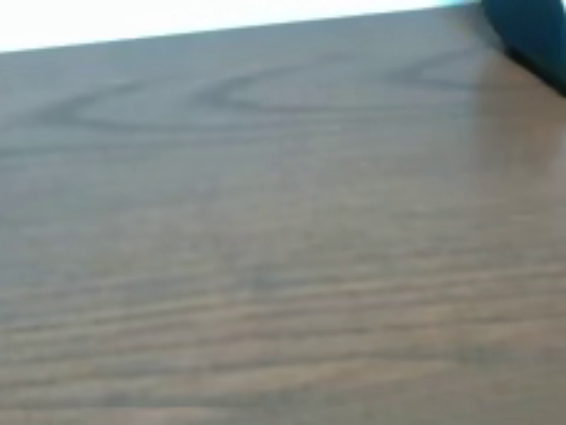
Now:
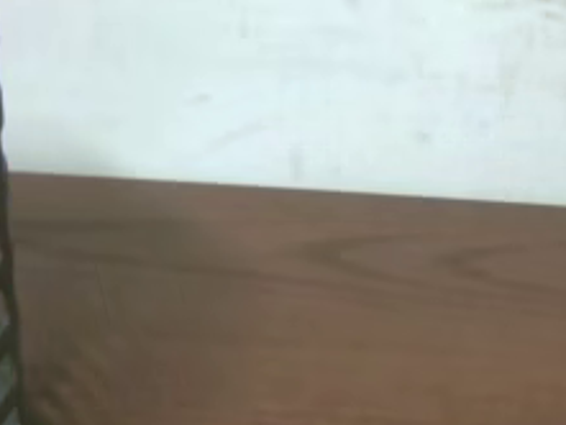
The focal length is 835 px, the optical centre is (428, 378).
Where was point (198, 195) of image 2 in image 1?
out of view
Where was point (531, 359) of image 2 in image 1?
[309, 185]
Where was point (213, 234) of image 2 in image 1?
out of view
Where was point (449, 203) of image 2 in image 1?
[202, 35]
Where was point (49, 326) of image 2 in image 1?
out of view
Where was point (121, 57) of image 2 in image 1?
out of view
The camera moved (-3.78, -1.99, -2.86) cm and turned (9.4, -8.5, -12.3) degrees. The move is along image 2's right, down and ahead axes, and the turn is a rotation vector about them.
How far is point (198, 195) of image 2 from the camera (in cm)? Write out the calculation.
Match in image 1: out of view, so can't triangulate
Depth by eye ≈ 58.5 cm
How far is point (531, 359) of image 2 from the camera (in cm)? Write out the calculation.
Match in image 1: (309, 185)
Lens distortion: small
Without the rotation = (309, 185) rotated by (-9.4, 8.5, 12.3) degrees = (462, 318)
Shift in x = 462 − 531 = -69 px
Pixels from centre = 462 − 428 = 34 px
Depth = (focal length × move right − pixels from centre × move ahead) ÷ shift = (835 × (-3.78) − 34 × (-2.86)) ÷ (-69) = (-3156.3 − (-97.24)) ÷ (-69) = -3059.06 ÷ (-69) = 44.3 cm
